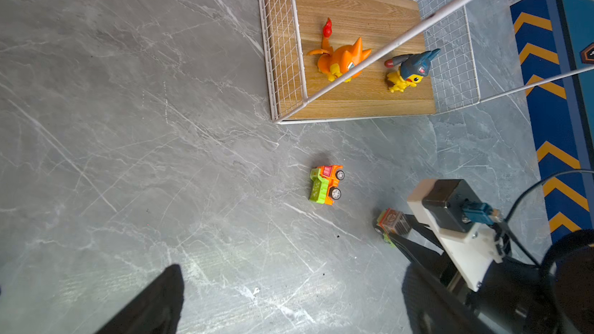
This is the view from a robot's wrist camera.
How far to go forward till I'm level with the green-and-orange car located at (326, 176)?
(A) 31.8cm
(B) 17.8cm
(B) 17.8cm
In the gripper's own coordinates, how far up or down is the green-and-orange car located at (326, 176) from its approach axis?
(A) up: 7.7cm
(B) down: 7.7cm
(B) down: 7.7cm
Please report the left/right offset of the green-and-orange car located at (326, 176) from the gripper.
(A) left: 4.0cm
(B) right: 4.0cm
(B) right: 4.0cm
